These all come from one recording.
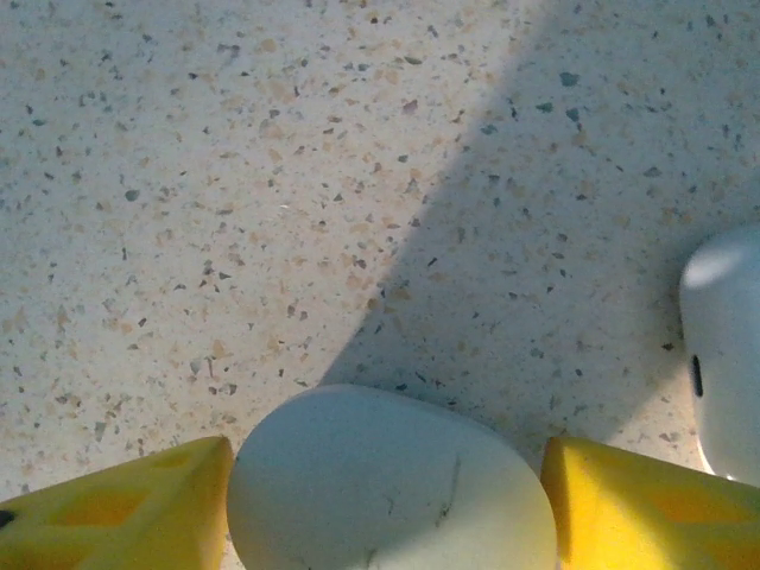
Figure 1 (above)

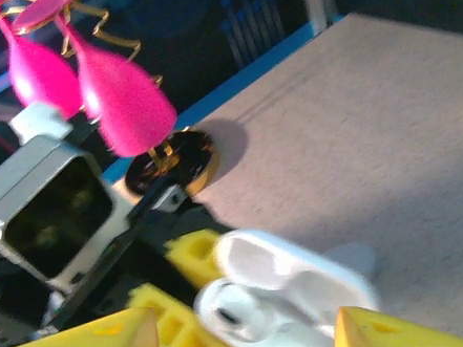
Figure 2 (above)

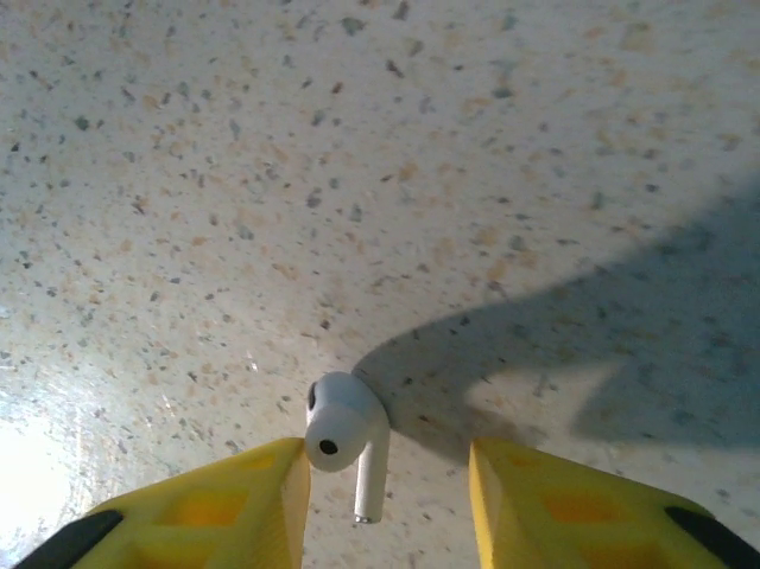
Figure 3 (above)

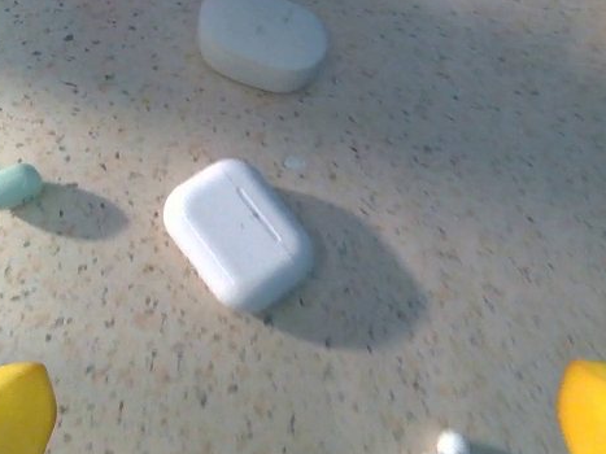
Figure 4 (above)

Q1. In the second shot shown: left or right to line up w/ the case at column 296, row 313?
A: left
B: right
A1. B: right

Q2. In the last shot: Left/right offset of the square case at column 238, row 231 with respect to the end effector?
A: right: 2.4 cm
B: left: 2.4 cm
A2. B: left: 2.4 cm

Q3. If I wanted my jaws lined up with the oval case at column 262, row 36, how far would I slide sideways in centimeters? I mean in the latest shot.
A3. Left: 1.7 cm.

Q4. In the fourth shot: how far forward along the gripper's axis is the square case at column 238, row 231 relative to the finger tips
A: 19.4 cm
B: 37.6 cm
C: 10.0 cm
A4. C: 10.0 cm

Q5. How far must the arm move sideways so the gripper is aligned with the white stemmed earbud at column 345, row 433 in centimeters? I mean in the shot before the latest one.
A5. Left: 0.9 cm.

